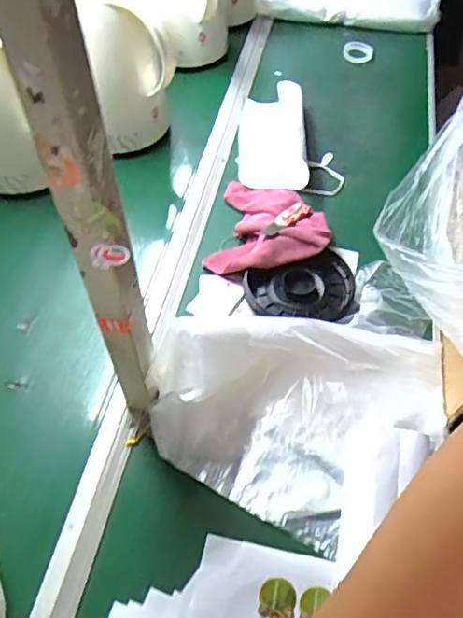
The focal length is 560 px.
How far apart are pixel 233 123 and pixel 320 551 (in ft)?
2.354

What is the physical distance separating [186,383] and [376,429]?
217 millimetres

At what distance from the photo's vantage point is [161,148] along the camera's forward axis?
3.146 feet

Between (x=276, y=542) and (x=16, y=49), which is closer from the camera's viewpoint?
(x=16, y=49)

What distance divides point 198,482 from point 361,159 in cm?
60.1

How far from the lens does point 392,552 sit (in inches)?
12.03

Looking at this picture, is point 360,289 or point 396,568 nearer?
point 396,568

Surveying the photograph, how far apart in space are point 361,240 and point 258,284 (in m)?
0.176

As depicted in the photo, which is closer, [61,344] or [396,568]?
[396,568]

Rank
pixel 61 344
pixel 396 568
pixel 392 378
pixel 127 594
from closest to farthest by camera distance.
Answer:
pixel 396 568 < pixel 127 594 < pixel 392 378 < pixel 61 344

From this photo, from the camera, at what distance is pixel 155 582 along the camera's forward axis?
54.6 centimetres

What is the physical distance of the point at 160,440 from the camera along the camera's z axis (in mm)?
617

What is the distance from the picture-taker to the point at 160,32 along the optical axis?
77.5cm

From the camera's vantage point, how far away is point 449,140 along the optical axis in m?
0.829

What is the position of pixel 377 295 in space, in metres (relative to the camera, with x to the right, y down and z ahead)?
(0.195, -0.018, 0.742)

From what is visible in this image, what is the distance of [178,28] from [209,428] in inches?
31.10

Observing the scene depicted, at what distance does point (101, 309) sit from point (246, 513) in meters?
0.258

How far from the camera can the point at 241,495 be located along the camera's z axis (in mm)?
591

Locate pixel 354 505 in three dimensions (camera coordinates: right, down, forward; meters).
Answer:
(0.127, 0.202, 0.580)

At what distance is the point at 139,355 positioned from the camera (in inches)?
21.81

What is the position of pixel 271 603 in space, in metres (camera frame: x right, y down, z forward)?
(0.037, 0.272, 0.529)

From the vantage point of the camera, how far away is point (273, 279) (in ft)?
2.454

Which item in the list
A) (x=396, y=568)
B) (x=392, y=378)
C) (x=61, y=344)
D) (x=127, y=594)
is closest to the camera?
(x=396, y=568)
